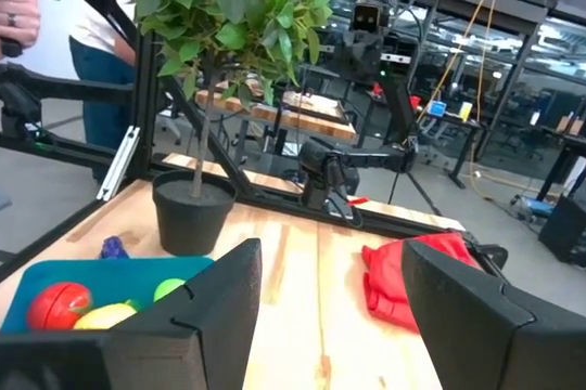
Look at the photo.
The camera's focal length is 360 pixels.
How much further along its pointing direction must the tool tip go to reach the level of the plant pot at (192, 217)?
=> 0.337 m
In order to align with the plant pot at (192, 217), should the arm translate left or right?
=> Left
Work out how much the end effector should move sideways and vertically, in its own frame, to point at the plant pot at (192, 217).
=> Left: 0.163 m; down: 0.141 m
